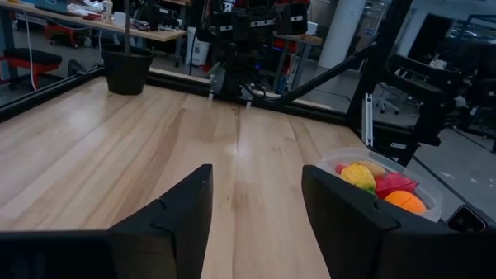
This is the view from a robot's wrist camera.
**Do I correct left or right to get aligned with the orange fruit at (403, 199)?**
It's right for the orange fruit at (403, 199).

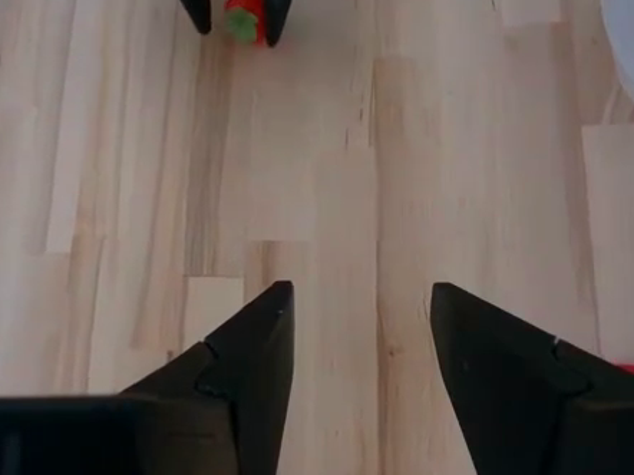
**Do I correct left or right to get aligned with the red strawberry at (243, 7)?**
It's left for the red strawberry at (243, 7).

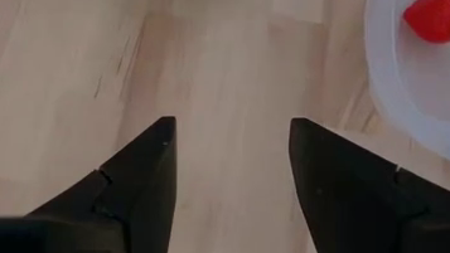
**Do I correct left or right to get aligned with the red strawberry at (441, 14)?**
It's right for the red strawberry at (441, 14).

